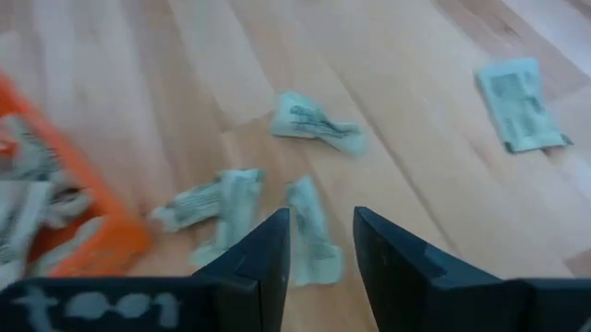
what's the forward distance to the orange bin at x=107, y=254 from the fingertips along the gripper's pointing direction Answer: The orange bin at x=107, y=254 is 12 millimeters ahead.
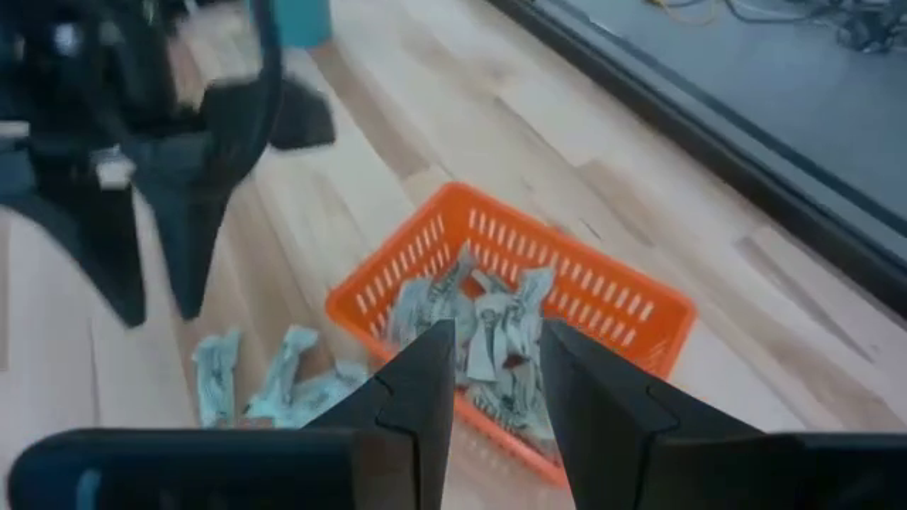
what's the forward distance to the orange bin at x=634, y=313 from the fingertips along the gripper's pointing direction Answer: The orange bin at x=634, y=313 is 128 millimeters ahead.
